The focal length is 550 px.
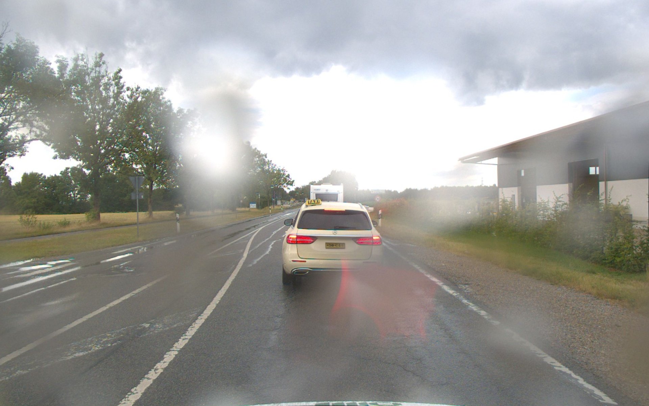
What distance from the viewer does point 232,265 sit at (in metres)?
12.9

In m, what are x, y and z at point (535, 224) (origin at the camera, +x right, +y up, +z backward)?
(7.71, -0.87, -20.46)

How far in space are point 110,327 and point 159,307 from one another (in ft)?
4.39

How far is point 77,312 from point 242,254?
25.5 ft

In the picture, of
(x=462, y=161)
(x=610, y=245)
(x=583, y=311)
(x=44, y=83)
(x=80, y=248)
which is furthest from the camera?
(x=462, y=161)

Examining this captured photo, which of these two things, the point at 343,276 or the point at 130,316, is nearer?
the point at 130,316

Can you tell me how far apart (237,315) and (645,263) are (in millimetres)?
11440

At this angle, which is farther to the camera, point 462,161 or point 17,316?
point 462,161

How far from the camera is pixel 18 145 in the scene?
29430 millimetres

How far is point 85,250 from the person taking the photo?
20.2m

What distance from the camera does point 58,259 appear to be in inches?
654

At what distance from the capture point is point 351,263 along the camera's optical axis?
29.4 feet

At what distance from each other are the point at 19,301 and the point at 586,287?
397 inches

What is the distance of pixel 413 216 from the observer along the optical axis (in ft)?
156

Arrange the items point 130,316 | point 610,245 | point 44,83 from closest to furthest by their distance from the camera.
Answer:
point 130,316, point 610,245, point 44,83

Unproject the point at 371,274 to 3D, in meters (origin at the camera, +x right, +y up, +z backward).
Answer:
(0.68, -1.18, -9.01)

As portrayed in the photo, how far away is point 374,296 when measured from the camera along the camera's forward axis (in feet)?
29.0

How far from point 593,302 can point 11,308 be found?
9321mm

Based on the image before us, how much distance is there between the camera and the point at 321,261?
894 centimetres

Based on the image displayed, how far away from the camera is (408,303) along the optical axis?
328 inches

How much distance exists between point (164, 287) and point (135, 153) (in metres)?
36.7

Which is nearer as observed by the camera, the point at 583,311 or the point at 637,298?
the point at 583,311

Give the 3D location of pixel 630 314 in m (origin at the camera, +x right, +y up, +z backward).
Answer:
(4.58, -1.67, -8.31)
